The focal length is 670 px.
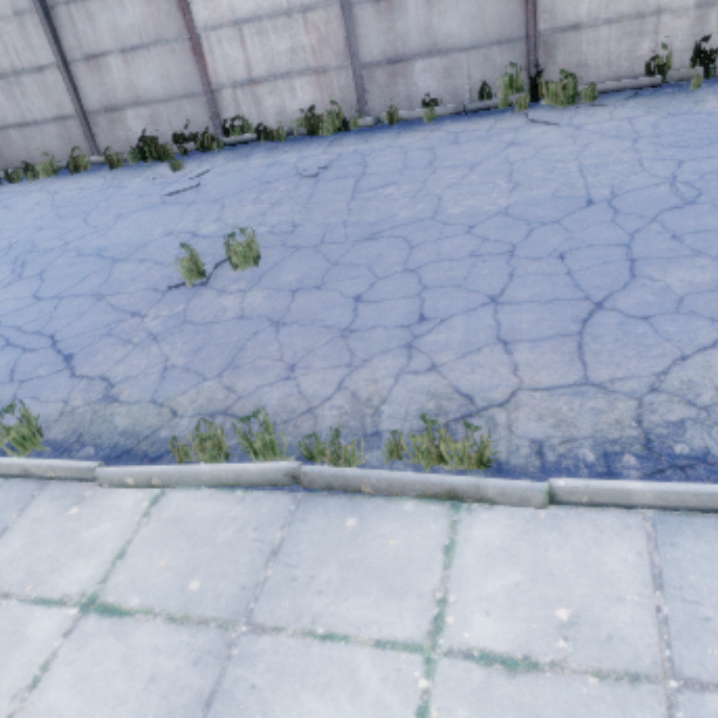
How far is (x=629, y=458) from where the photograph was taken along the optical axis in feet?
13.0

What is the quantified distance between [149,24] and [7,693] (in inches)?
478

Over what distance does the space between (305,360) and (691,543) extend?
3.17 meters

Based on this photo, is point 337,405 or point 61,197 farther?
point 61,197

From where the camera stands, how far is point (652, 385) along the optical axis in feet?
14.7

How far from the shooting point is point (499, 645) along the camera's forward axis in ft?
10.0

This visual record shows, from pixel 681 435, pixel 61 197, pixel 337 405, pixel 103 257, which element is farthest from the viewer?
pixel 61 197

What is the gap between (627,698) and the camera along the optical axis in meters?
2.77

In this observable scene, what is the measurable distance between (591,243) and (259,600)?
463 cm

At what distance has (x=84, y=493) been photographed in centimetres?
456

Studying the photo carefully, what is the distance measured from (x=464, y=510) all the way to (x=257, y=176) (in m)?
8.01

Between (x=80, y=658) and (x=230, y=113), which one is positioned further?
(x=230, y=113)

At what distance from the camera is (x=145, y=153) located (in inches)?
504

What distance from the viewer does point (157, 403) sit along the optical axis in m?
5.39

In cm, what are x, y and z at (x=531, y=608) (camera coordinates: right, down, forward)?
(82, 121, 321)

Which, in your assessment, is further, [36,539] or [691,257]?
[691,257]

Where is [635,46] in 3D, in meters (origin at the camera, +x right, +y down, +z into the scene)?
(4.20, -4.74, 10.70)

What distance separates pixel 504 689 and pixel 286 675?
1006 mm

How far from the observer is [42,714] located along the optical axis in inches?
123

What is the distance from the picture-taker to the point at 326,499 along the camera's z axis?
13.4 ft

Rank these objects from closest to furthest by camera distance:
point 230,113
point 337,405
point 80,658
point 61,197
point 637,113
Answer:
1. point 80,658
2. point 337,405
3. point 637,113
4. point 61,197
5. point 230,113

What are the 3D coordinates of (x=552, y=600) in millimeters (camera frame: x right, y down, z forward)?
(929, 1177, 3227)

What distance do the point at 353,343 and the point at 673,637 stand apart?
3.34m
